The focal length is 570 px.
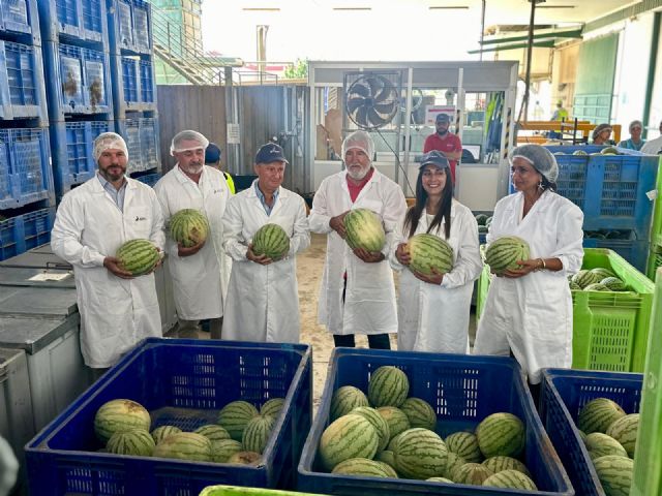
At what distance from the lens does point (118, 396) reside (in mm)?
2420

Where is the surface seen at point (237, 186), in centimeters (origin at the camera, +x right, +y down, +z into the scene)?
(-126, -83, 765)

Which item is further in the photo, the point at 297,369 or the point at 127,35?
the point at 127,35

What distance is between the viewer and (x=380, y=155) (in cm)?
1016

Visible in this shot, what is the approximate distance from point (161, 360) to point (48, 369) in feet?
2.03

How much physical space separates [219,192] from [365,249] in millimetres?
1322

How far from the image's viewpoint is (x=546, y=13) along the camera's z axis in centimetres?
1600

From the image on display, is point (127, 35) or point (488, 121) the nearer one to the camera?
point (127, 35)

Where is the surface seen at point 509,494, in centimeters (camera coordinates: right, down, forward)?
(50, 69, 159)

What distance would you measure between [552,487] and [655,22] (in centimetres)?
1394

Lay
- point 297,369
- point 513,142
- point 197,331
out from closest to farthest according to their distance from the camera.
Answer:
point 297,369 < point 197,331 < point 513,142

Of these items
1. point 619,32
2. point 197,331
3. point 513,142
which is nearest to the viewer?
point 197,331

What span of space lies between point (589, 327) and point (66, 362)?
3174 mm

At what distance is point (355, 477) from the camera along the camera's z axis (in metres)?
1.67

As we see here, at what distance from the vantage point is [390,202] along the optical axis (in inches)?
151

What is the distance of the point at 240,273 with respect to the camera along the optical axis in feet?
11.9

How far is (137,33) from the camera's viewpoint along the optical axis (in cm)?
570

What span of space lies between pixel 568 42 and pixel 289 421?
2389 centimetres

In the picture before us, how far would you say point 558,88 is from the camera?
2362 centimetres

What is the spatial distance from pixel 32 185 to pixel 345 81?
486 centimetres

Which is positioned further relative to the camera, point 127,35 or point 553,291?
point 127,35

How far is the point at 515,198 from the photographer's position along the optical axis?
10.7 feet

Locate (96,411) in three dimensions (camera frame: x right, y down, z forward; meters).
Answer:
(-0.93, 0.65, 2.26)
